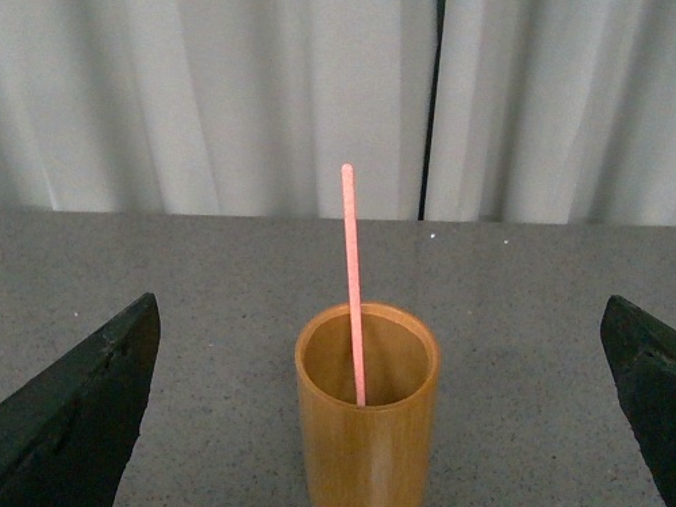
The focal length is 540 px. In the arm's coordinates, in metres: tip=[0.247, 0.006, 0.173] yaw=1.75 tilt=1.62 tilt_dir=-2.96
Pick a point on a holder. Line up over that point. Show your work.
Holder: pixel (368, 426)
Going straight down, the gripper lands: below the picture
Gap right in the picture ≈ 0.007 m
Gap up in the picture ≈ 0.106 m
Picture right, in the arm's axes = (cos(yaw), sin(yaw)) = (cos(1.75), sin(1.75)) = (-0.178, 0.984)
Picture up, in the arm's axes = (-sin(yaw), cos(yaw)) = (-0.984, -0.178)
Move = gap right · picture right + gap up · picture up = 0.007 · (-0.178, 0.984) + 0.106 · (-0.984, -0.178) = (-0.106, -0.012) m
Goal = tip + move = (0.247, 0.006) + (-0.106, -0.012) = (0.141, -0.006) m
Length of the move = √((-0.106)² + (-0.012)²) = 0.107 m
Already lined up (within 0.02 m)? 0.107 ≥ 0.02, so no
